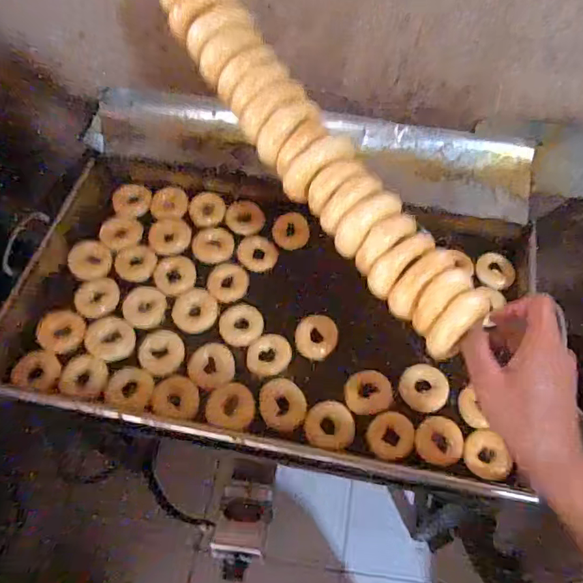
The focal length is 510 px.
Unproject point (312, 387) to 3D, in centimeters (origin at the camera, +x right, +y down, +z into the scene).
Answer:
(3.6, 15.9, 85.1)

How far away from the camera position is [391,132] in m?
0.921

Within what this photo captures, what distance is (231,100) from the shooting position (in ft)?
1.717

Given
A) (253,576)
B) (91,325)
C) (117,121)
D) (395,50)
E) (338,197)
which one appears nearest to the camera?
(338,197)

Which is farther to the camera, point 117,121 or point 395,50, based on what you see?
point 117,121

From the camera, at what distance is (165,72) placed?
956 millimetres

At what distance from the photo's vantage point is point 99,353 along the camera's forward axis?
2.831ft

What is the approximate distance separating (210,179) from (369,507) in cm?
104.7

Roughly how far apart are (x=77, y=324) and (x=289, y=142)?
0.560 m

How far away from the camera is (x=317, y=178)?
0.490m

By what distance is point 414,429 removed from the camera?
30.77 inches

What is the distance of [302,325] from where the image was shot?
0.867 meters

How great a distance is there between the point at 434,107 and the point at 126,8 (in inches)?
22.19

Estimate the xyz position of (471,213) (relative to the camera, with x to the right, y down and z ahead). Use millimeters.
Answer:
(331, -144, 905)

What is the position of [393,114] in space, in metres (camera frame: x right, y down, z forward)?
(0.184, -0.319, 0.890)

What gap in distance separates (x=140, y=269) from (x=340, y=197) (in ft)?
1.877

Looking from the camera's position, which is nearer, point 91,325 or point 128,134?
point 91,325

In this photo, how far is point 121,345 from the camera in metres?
0.869

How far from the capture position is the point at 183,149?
3.280 feet

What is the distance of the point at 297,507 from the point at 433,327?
1.192 m

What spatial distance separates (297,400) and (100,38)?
0.715m

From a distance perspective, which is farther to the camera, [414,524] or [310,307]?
[414,524]

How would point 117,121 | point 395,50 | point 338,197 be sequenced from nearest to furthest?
1. point 338,197
2. point 395,50
3. point 117,121
